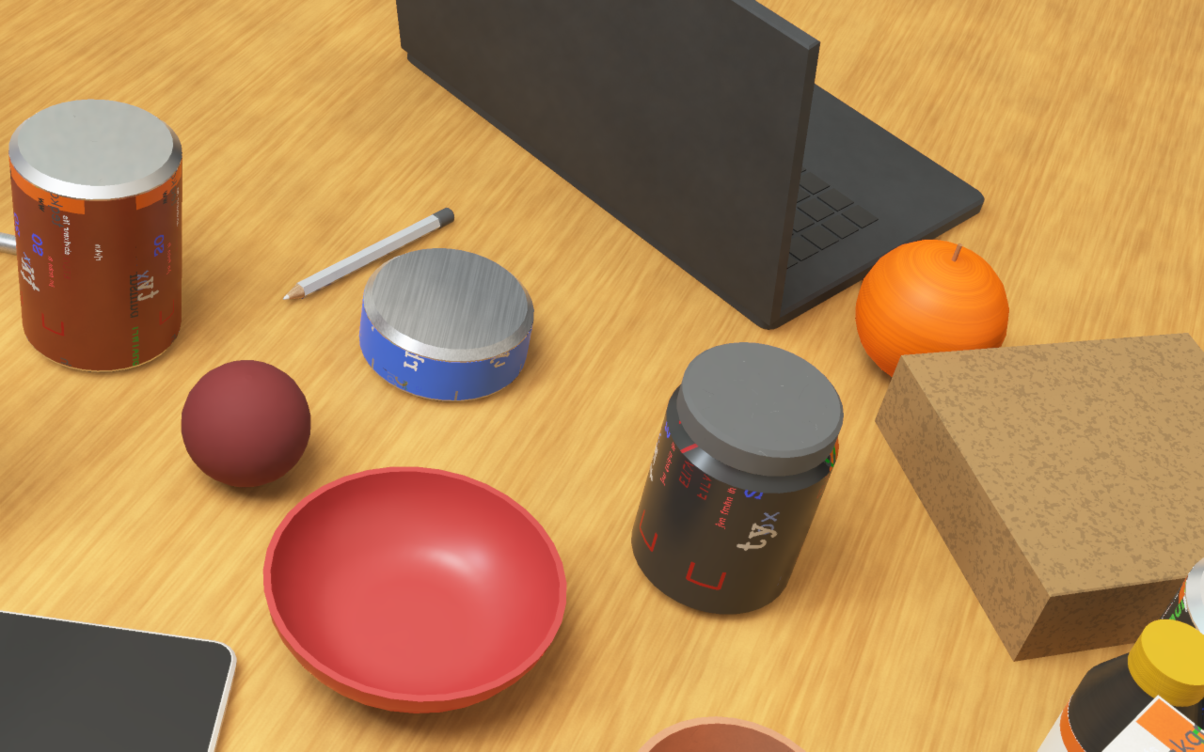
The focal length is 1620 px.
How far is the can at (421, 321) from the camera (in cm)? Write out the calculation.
Actual size ≈ 8.3 cm
Opposite edges: (361, 313), (530, 337)
Size in pixels = sqrt((530 - 361)^2 + (337 - 313)^2) = 171 px
Depth = focal length * actual size / size in pixels = 1620 * 8.3 / 171 = 78.6 cm
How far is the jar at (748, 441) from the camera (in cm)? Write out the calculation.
Actual size ≈ 12.2 cm
Opposite edges: (701, 610), (776, 346)
Size in pixels = sqrt((776 - 701)^2 + (610 - 346)^2) = 274 px
Depth = focal length * actual size / size in pixels = 1620 * 12.2 / 274 = 72.1 cm
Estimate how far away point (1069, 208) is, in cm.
102.6
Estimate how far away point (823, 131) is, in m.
1.018
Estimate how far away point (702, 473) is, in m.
0.669
